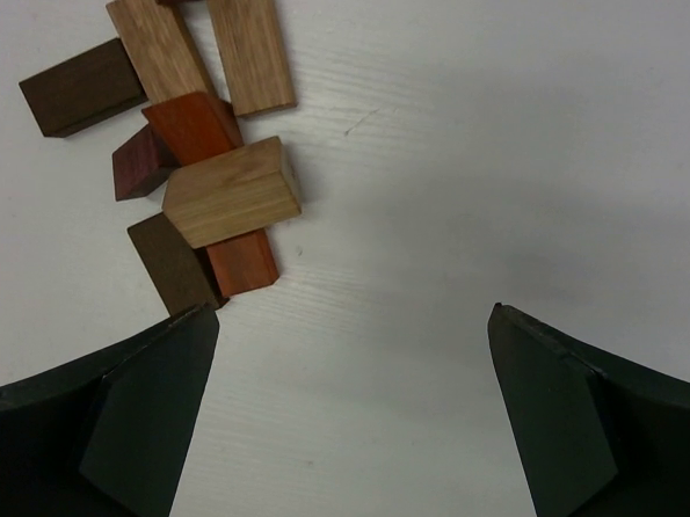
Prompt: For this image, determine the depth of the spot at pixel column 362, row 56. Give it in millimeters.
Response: About 226 mm from the camera.

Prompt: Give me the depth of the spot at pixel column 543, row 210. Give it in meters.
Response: 0.235 m or so.

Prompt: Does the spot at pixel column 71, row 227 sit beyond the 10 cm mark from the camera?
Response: Yes.

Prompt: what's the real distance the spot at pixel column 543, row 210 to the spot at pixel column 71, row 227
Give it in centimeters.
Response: Straight line: 25.7 cm.

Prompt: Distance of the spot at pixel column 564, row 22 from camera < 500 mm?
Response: Yes.

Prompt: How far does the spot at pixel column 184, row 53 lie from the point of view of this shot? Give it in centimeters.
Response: Close to 21.7 cm.

